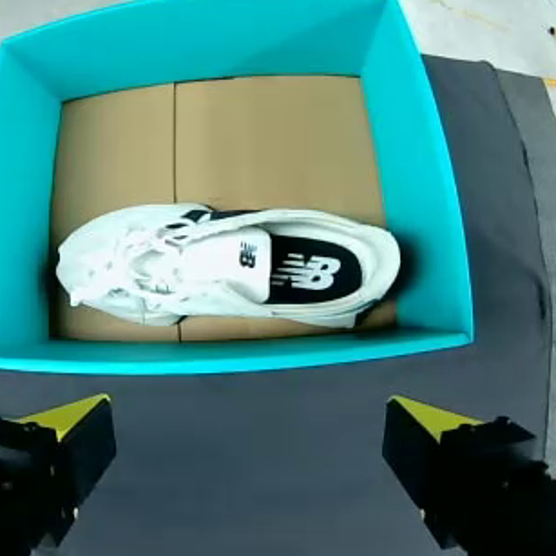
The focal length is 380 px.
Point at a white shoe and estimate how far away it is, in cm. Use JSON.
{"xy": [143, 263], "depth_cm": 28.2}
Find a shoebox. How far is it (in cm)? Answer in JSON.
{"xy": [285, 95], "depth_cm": 38.3}
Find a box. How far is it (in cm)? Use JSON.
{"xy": [252, 31], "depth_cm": 31.1}
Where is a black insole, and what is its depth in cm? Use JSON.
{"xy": [314, 270], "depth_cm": 31.3}
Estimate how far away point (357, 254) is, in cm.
31.2
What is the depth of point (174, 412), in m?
0.352
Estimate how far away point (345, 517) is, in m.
0.333
